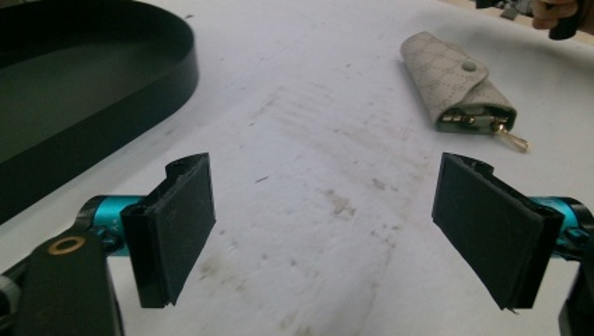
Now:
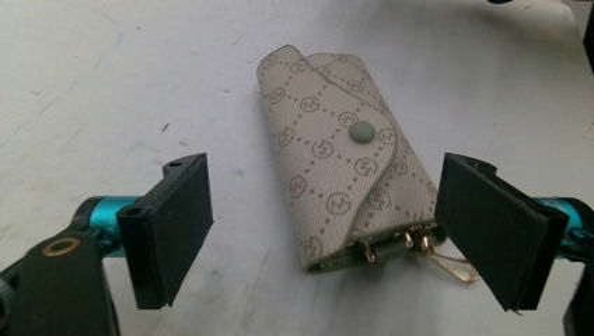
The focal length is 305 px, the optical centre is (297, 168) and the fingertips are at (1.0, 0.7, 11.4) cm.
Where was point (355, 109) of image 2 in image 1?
[464, 59]
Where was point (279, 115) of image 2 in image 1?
[420, 60]
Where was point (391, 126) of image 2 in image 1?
[484, 67]
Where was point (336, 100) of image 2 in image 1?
[454, 55]
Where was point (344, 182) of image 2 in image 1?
[460, 81]
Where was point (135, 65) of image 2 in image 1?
[325, 38]
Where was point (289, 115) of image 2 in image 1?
[427, 59]
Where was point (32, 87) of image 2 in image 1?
[275, 40]
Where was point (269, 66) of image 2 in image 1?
[412, 41]
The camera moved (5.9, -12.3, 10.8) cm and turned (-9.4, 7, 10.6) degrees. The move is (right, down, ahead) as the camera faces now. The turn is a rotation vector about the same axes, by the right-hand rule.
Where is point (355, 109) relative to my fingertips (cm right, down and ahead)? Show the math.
Same point in image 1: (464, 59)
Lens distortion: small
Corrected for the turn = (464, 59) rotated by (9.4, -7, -10.6) degrees = (402, -21)
Shift in y = -21 - 109 = -130 px
Pixels from centre = -21 - 168 = -189 px
Depth = (focal length × move down - pixels from centre × move ahead) / shift = (305 × (-12.3) - (-189) × 10.8) / (-130) = (-3751.5 - (-2041.2)) / (-130) = -1710.3 / (-130) = 13.2 cm
Right of the camera = (x - centre x) × depth / focal length = (355 - 297) × 13.2 / 305 = 2.5 cm
Down from the camera = (y - centre y) × depth / focal length = (109 - 168) × 13.2 / 305 = -2.6 cm
From the fingertips = (right, down, depth) - fingertips = (2.5, -2.6, 13.2) - (1.0, 0.7, 11.4) = (1.5, -3.3, 1.8) cm
If I closed now, would that point be between the fingertips? no
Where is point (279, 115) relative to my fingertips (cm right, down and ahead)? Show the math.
Same point in image 1: (420, 60)
Lens distortion: small
Corrected for the turn = (420, 60) rotated by (9.4, -7, -10.6) degrees = (359, -14)
Shift in y = -14 - 115 = -129 px
Pixels from centre = -14 - 168 = -182 px
Depth = (focal length × move down - pixels from centre × move ahead) / shift = (305 × (-12.3) - (-182) × 10.8) / (-129) = (-3751.5 - (-1965.6)) / (-129) = -1785.9 / (-129) = 13.8 cm
Right of the camera = (x - centre x) × depth / focal length = (279 - 297) × 13.8 / 305 = -0.8 cm
Down from the camera = (y - centre y) × depth / focal length = (115 - 168) × 13.8 / 305 = -2.4 cm
From the fingertips = (right, down, depth) - fingertips = (-0.8, -2.4, 13.8) - (1.0, 0.7, 11.4) = (-1.8, -3.1, 2.4) cm
If I closed now, would that point be between the fingertips? no
